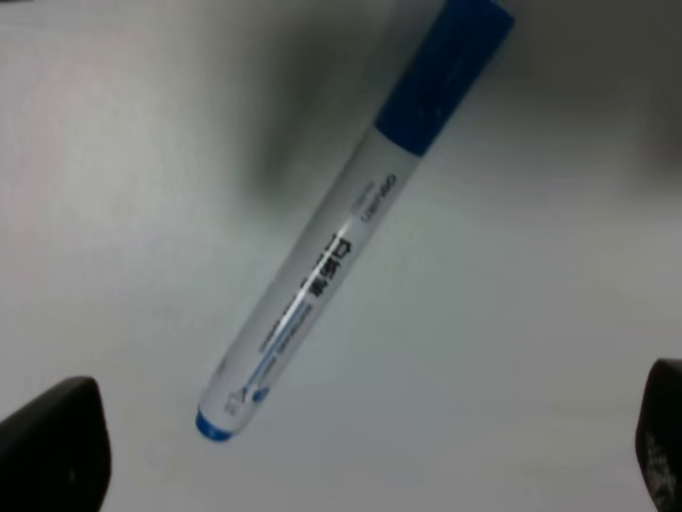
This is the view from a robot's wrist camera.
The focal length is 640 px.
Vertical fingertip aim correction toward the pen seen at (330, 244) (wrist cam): Up.
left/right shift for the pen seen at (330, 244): Left: 0.007 m.
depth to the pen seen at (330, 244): 0.168 m.
